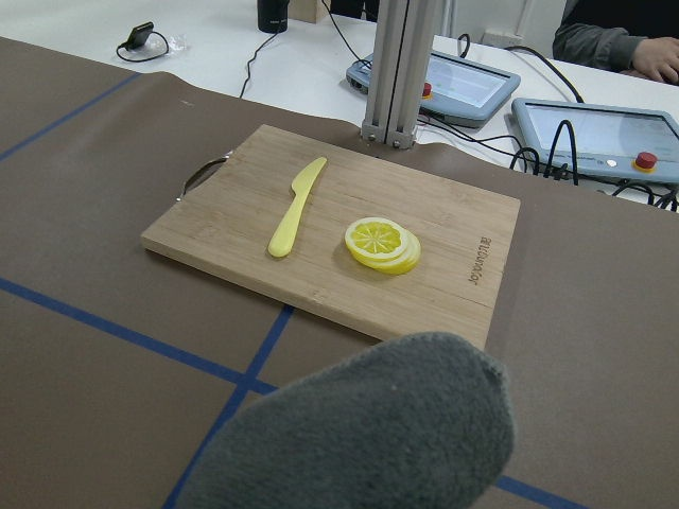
Pixel (54, 160) and pixel (613, 134): how much farther off is the second one (cm)? -> Subtracting the depth of pixel (54, 160) from that of pixel (613, 134) gives 33.6 centimetres.
Give the depth of pixel (646, 197) relative to the camera. (in cm) -> The camera sees pixel (646, 197) at a depth of 72.4 centimetres.
How far is pixel (160, 30) from me, looking through this camera (cm)? -> Pixel (160, 30) has a depth from the camera of 99.8 centimetres.
Pixel (597, 406) closer than 66 centimetres to the lens? (Y/N) -> Y.
At what distance from the camera does pixel (346, 181) appear (cm)? -> The z-distance from the camera to pixel (346, 181) is 52.5 centimetres.
What's the straight distance from pixel (346, 181) over to pixel (646, 197) (cm)? -> Going straight from pixel (346, 181) to pixel (646, 197) covers 48.8 centimetres.
How far away does pixel (473, 442) sit from the point where this was shot (cm)? -> Pixel (473, 442) sits 15.0 centimetres from the camera.
